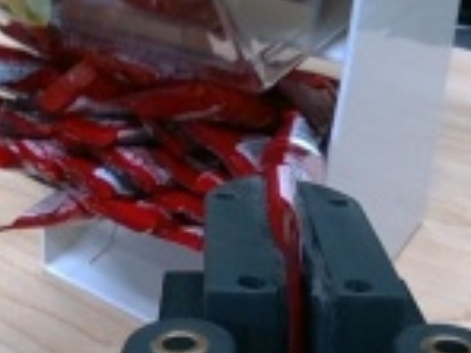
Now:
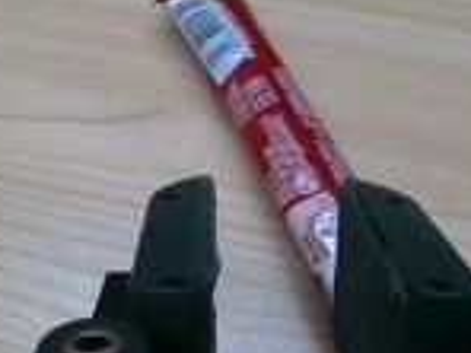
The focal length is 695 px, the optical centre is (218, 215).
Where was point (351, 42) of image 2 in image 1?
out of view
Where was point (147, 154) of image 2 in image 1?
out of view
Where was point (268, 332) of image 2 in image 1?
out of view
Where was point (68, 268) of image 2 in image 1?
out of view
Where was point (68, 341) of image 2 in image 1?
on the gripper
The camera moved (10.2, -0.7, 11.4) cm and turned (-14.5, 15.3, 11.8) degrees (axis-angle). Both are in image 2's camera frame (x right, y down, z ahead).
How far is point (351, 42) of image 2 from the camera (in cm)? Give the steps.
Same point in image 1: out of view, so can't triangulate
Estimated depth ≈ 19.7 cm
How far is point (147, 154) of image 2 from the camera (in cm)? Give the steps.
Same point in image 1: out of view, so can't triangulate
Estimated depth ≈ 17.3 cm
